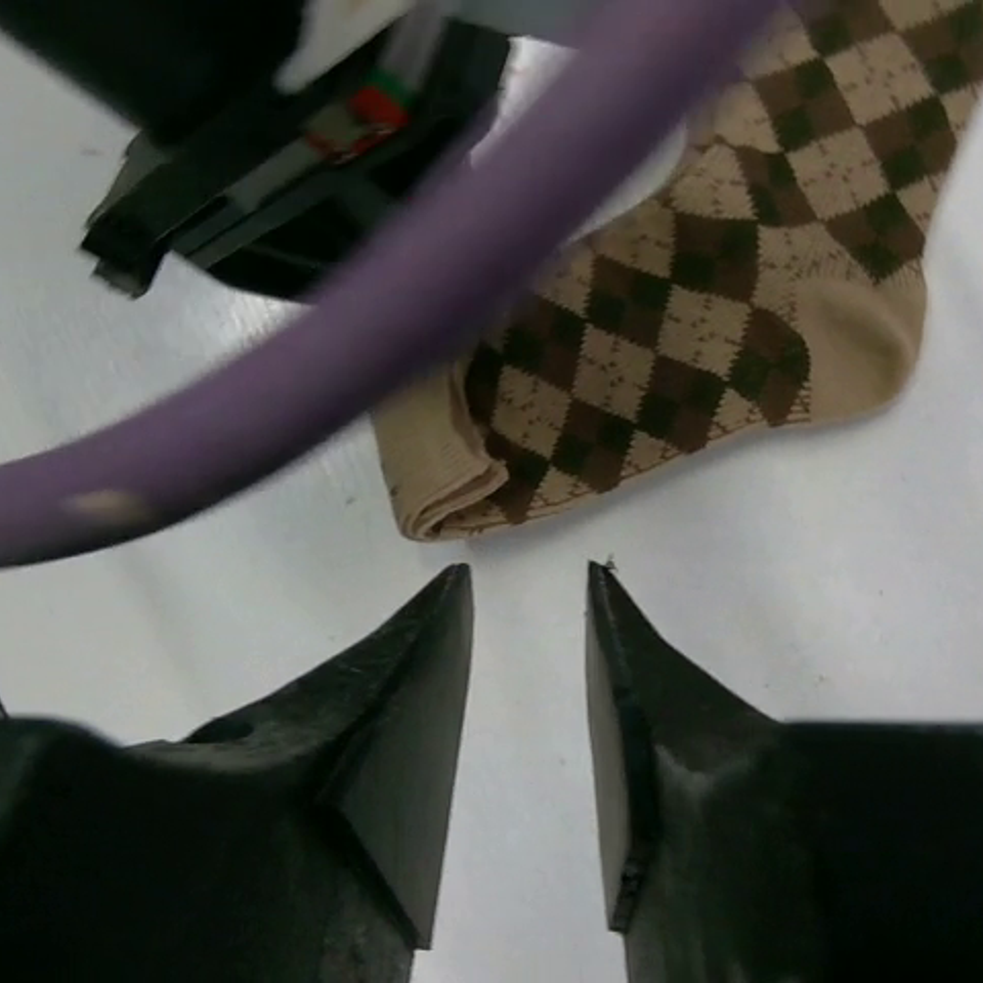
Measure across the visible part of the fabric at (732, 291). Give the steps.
Real size ≈ 9.4 cm
Opposite edges: (645, 202), (854, 416)
Apparent size = √((854 − 645)² + (416 − 202)²) = 299 px
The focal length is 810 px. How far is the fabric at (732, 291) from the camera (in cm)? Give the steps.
Distance from the camera = focal length × real size ÷ apparent size = 810 × 9.4 ÷ 299 = 25.5 cm
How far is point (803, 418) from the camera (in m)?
0.251
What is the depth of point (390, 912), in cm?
8.1
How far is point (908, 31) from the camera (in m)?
0.248
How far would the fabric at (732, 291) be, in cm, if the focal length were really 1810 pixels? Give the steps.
Distance from the camera = focal length × real size ÷ apparent size = 1810 × 9.4 ÷ 299 = 56.9 cm
